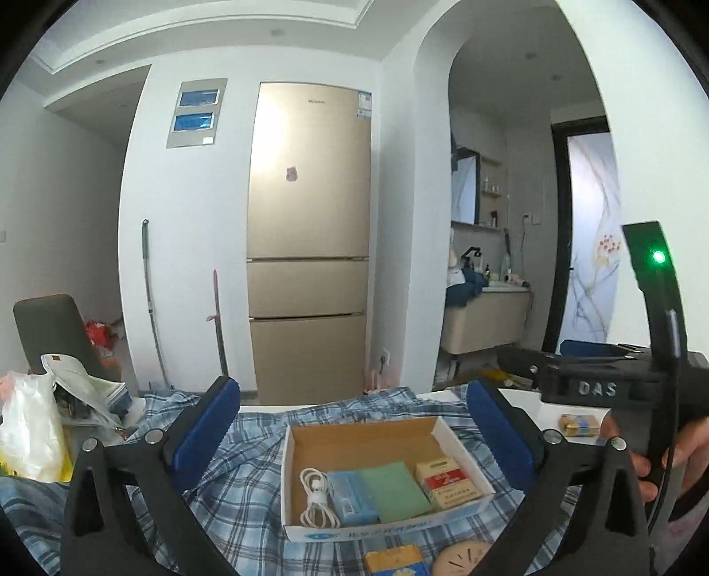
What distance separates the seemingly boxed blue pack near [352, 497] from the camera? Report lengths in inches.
10 in.
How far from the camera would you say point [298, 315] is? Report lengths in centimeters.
115 cm.
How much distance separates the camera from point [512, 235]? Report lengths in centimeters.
201 cm.
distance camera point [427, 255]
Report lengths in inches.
54 in.
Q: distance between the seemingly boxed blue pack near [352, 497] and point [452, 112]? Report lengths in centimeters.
241 cm.
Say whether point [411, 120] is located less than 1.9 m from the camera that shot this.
Yes.
